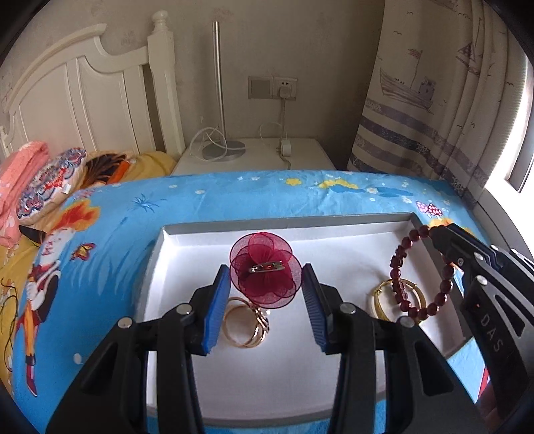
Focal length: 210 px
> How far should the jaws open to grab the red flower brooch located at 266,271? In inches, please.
Best guess: 1.9 in.
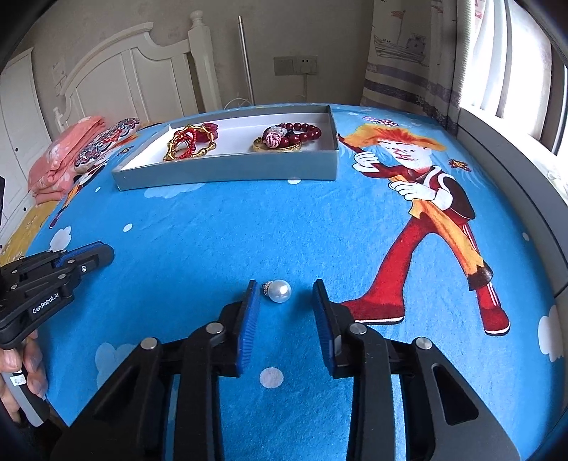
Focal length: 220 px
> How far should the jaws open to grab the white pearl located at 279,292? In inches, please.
Best guess: 0.6 in.
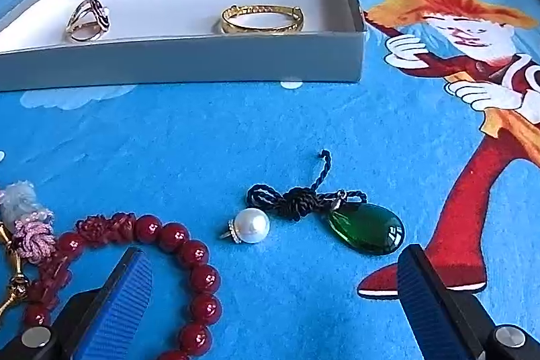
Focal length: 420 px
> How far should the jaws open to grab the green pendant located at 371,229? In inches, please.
Best guess: 0.8 in.
